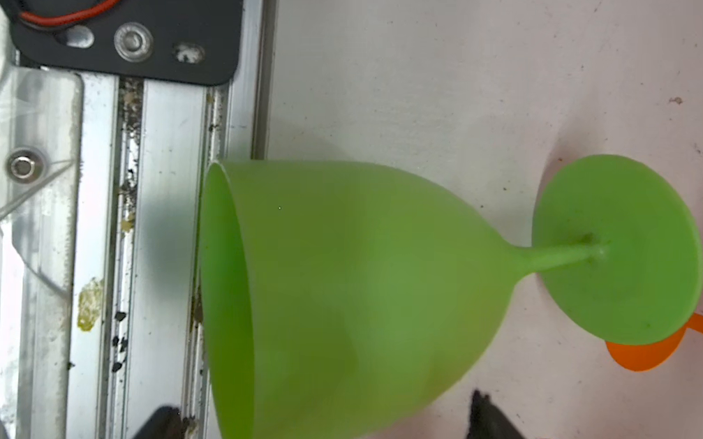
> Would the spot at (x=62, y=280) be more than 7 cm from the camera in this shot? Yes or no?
yes
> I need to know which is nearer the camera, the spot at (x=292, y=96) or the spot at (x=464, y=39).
the spot at (x=292, y=96)
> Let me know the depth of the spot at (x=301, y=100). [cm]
approx. 18.2 cm
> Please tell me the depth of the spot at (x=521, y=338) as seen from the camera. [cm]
approx. 25.7 cm
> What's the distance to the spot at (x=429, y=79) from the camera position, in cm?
approx. 20.4 cm
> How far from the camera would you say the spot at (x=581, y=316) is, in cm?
approx. 22.4 cm
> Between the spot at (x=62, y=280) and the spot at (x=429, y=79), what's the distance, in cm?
approx. 16.1 cm
